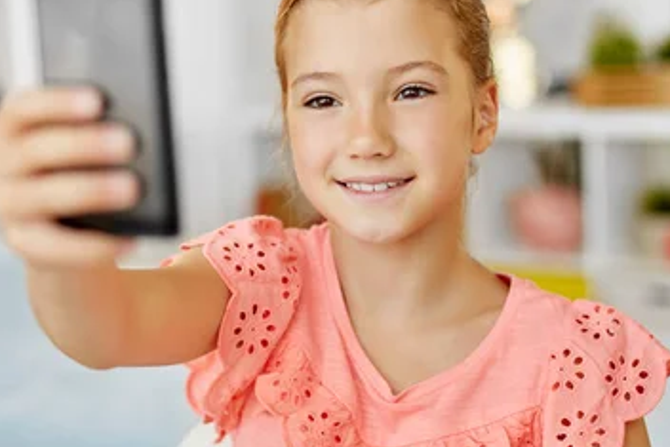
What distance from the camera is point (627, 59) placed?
3574 millimetres

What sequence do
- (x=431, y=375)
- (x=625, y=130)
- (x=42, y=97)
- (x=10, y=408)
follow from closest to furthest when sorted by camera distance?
(x=42, y=97)
(x=431, y=375)
(x=10, y=408)
(x=625, y=130)

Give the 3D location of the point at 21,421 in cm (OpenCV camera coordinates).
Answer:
(-44, 28, 227)

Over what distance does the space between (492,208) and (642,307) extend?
45cm

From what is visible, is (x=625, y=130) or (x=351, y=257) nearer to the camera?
(x=351, y=257)

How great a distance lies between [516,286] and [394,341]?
90 mm

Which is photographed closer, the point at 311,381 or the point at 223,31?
the point at 311,381

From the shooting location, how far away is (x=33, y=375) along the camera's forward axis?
8.05ft

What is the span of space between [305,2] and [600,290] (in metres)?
2.58

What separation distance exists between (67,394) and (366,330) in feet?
4.35

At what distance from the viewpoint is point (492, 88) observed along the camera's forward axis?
3.63 ft

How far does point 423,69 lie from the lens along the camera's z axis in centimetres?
101

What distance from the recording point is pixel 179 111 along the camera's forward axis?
12.1ft

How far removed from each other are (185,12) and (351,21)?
9.00 feet

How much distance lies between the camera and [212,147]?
3745 mm

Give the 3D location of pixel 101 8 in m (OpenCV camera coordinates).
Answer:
(-0.11, -0.10, 0.75)

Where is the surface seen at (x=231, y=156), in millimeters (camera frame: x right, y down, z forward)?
(-240, -154, 3771)

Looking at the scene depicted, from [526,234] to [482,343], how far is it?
8.90ft

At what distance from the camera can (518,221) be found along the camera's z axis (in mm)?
3774

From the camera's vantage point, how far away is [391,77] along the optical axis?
1.00 meters

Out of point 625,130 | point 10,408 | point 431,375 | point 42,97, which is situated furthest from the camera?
point 625,130

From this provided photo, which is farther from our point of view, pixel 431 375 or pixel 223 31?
pixel 223 31

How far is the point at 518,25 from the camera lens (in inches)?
171
